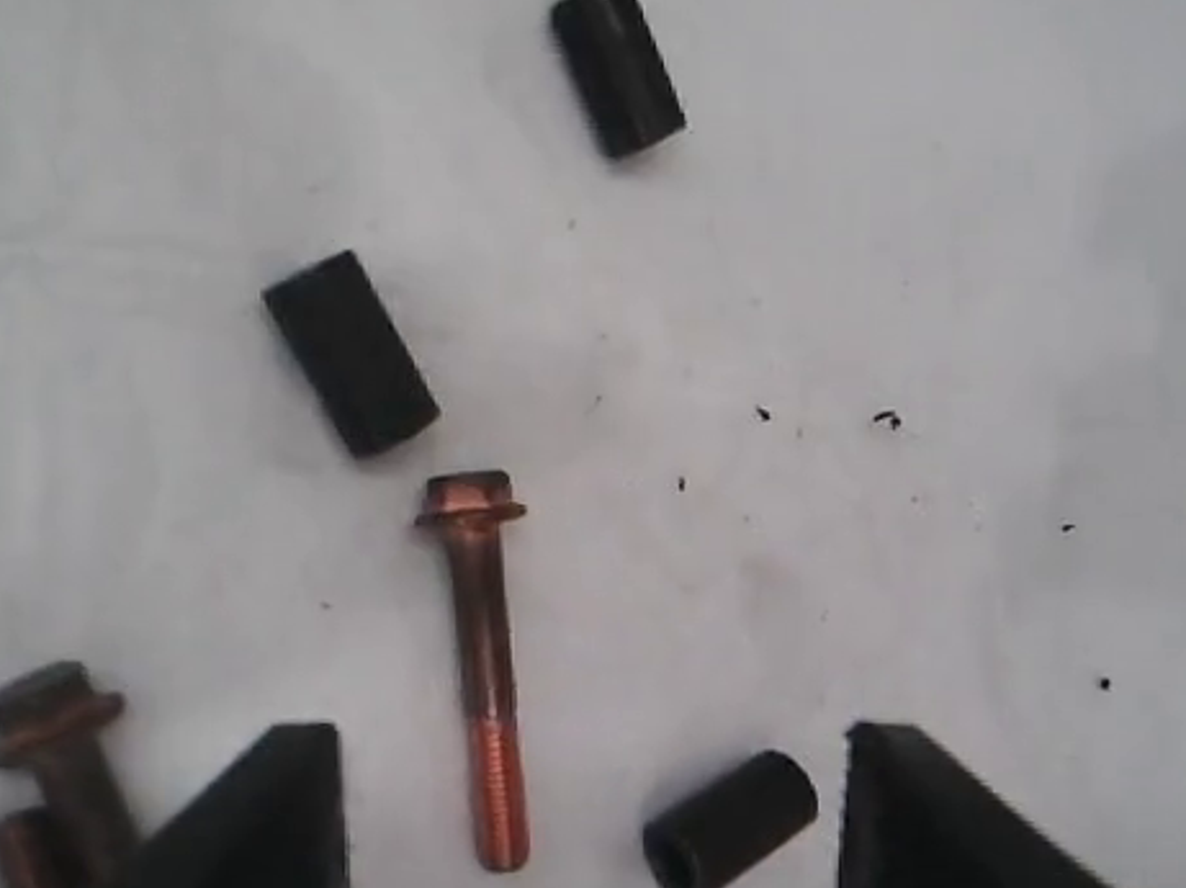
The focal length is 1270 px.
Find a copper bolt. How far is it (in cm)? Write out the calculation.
Position in the image: (469, 505)
Edges: (470, 474), (476, 850)
Span in the image = √((476 − 470)² + (850 − 474)²) = 376 px
Real span ≈ 7.0 cm
Distance = focal length × real span / span in the image = 1270 × 7.0 / 376 = 23.6 cm
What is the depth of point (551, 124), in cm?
26.9
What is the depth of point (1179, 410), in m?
0.380
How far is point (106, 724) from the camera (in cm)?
20.2
